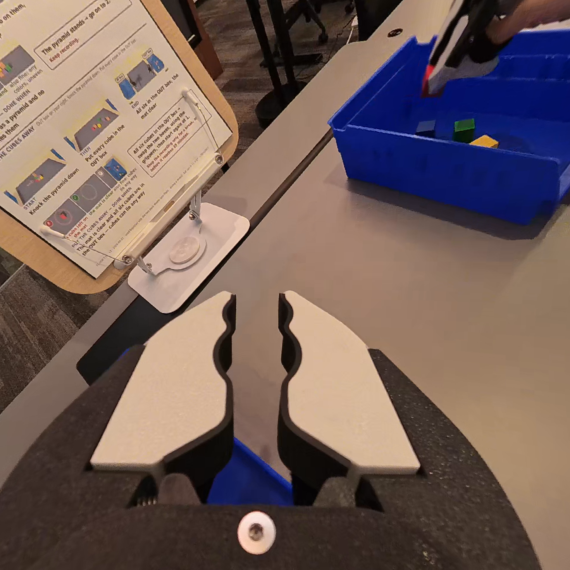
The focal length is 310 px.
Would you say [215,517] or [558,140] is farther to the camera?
[558,140]

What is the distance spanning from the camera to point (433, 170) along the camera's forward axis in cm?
43.1

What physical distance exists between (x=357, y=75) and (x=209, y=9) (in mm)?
4669

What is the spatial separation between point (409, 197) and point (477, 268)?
0.498 ft

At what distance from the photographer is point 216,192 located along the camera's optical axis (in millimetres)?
661

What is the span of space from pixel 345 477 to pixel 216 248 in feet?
1.72

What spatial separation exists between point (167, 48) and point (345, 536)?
1.700ft

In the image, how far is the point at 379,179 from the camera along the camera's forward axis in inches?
20.17

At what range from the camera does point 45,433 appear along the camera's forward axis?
0.06 metres

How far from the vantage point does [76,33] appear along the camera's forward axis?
1.150 feet

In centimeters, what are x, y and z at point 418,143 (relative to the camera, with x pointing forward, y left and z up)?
(41.4, -15.8, 16.7)

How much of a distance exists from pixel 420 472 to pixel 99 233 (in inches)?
16.56

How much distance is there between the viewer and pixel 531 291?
0.37 meters

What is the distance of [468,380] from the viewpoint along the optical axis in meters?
0.33

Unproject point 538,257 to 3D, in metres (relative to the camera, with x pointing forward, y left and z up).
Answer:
(0.386, -0.286, 0.027)

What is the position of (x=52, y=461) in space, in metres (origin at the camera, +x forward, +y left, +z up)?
(0.056, 0.047, -0.036)

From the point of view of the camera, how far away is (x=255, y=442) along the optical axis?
349mm

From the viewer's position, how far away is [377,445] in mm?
66

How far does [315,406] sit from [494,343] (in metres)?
0.34
